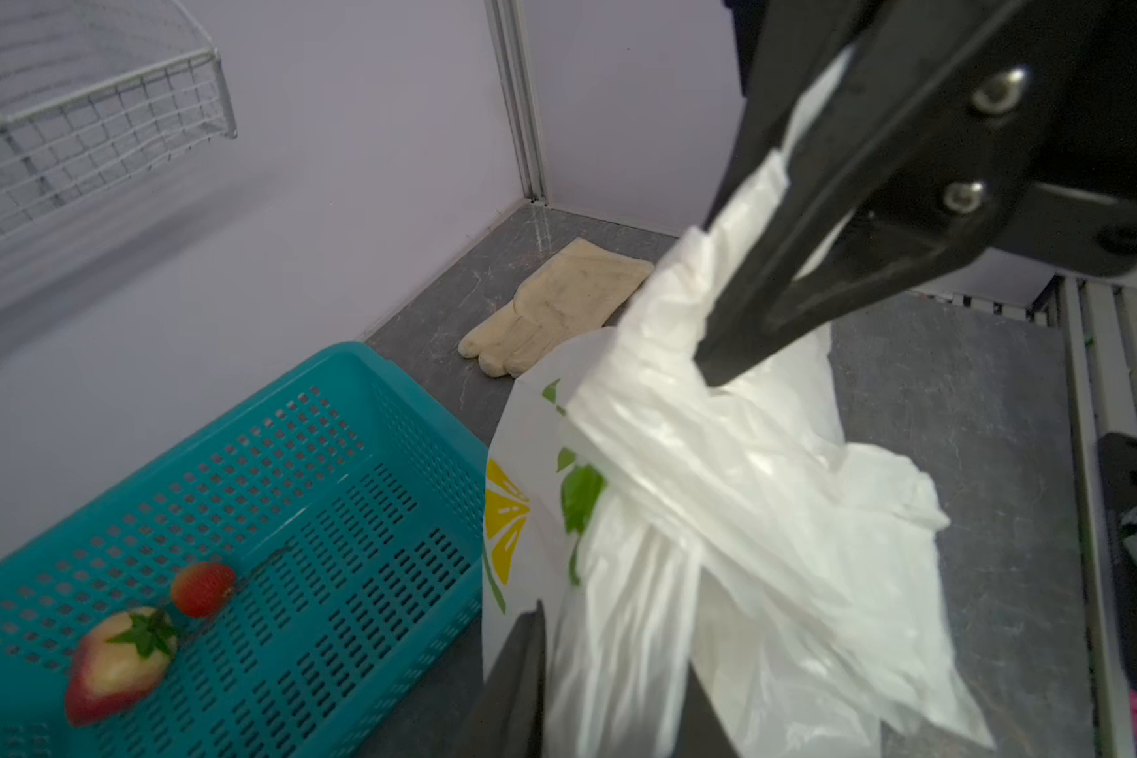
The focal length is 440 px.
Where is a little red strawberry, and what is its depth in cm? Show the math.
Pixel: (203, 589)
Opposite edges: (180, 572), (223, 602)
Size in pixels = sqrt((223 - 180)**2 + (602 - 572)**2) = 52 px
Physical size ~ 3.9 cm
Depth = focal length * physical size / size in pixels = 440 * 3.9 / 52 = 33.0 cm
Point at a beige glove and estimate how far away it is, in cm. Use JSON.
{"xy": [559, 306], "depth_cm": 55.1}
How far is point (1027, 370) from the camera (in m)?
0.430
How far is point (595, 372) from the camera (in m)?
0.072
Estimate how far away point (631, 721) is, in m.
0.063
